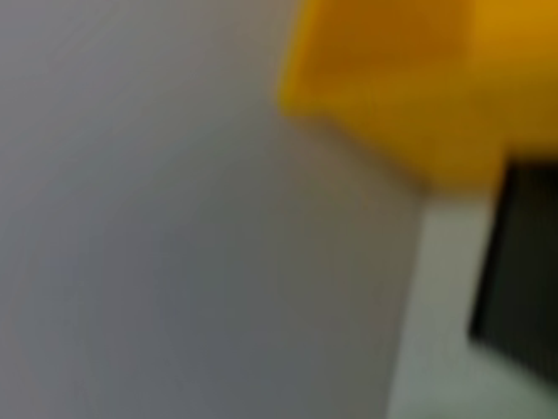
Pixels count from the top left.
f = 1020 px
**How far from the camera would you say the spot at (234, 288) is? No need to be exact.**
around 44 cm

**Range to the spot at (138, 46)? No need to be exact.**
around 41 cm

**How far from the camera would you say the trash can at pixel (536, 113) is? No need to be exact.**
around 40 cm

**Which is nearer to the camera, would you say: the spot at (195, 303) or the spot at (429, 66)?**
the spot at (195, 303)

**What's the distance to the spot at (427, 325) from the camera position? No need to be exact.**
around 51 cm

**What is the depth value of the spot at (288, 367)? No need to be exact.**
around 46 cm

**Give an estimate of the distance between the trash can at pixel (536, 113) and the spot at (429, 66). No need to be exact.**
around 13 cm

